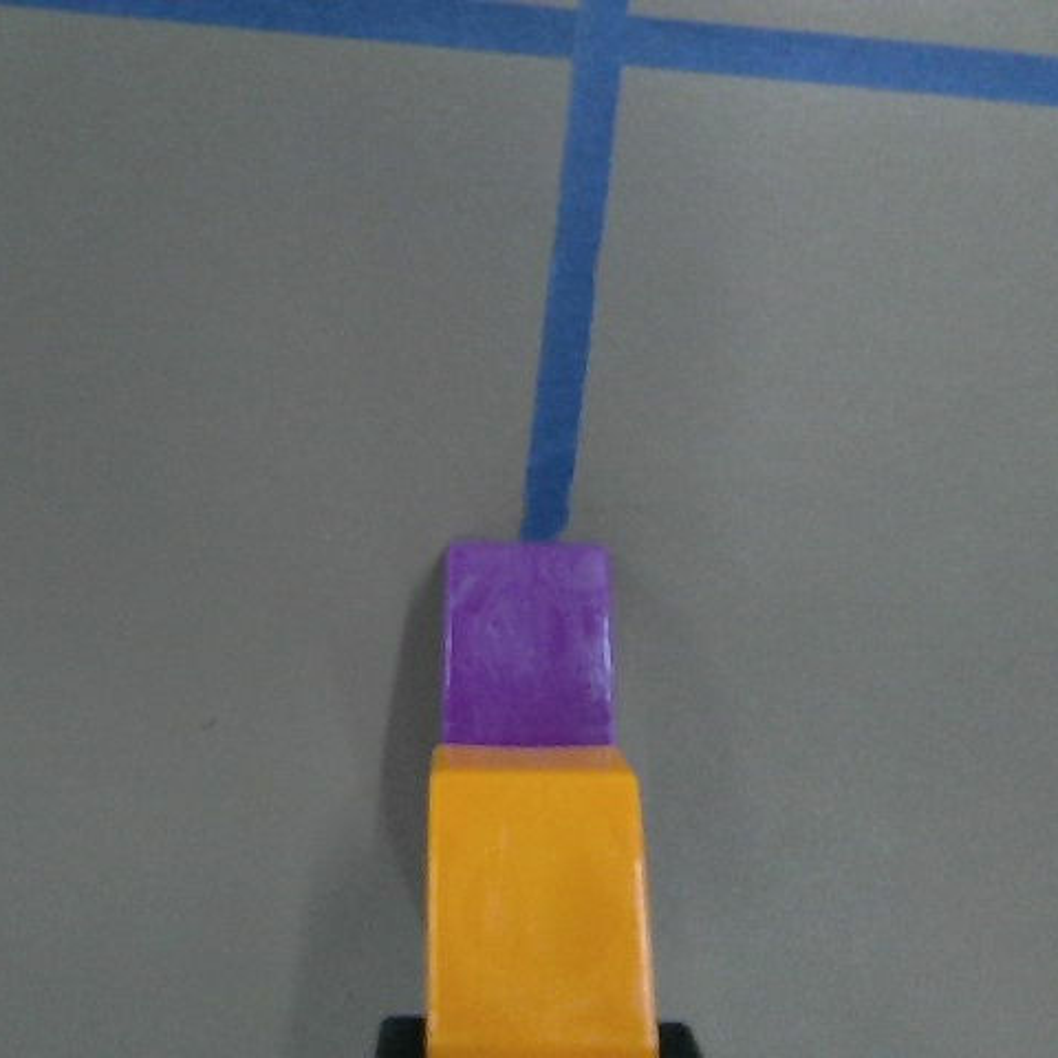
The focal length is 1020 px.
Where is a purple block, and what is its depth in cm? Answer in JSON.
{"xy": [525, 605], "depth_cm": 19.0}
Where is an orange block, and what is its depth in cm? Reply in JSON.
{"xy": [541, 931], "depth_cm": 14.7}
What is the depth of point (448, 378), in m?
0.211
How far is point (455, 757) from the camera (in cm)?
16.6
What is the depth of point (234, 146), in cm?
21.0
